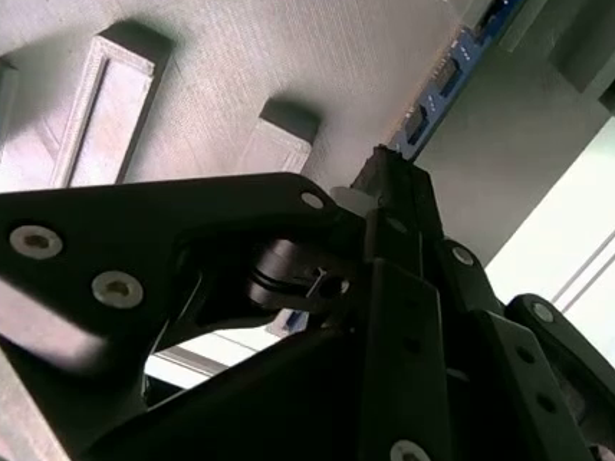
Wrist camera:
[INFO] far object point (x=289, y=395) vs point (x=584, y=69): point (x=584, y=69)
[INFO] closer to camera (point (x=226, y=114) vs point (x=0, y=230)): point (x=0, y=230)
[INFO] point (x=104, y=45) to point (x=584, y=69) dist (centimeters): 12.3
[INFO] how much farther point (x=256, y=65) is than point (x=391, y=405) (centimeters): 9.0
